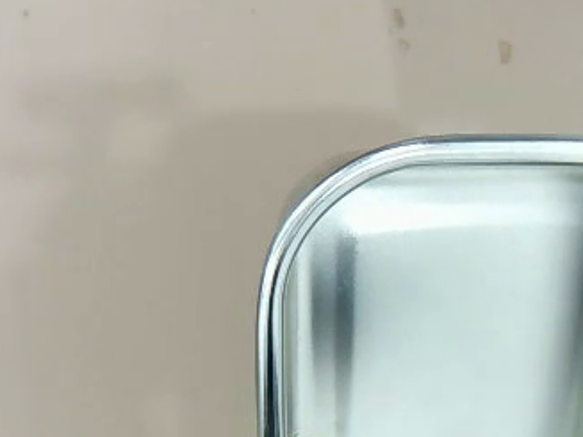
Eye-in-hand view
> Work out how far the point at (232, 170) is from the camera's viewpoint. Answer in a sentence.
In this image, the depth of the point at (232, 170) is roughly 32.3 centimeters.
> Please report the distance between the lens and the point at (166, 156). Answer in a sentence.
Looking through the camera, the point at (166, 156) is about 32.1 centimeters away.
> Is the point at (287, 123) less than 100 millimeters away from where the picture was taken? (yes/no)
no
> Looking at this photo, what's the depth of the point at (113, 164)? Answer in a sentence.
The point at (113, 164) is at a depth of 32.0 centimeters.
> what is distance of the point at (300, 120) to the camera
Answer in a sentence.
The camera is separated from the point at (300, 120) by 32.1 centimeters.
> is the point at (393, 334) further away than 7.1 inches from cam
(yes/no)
yes
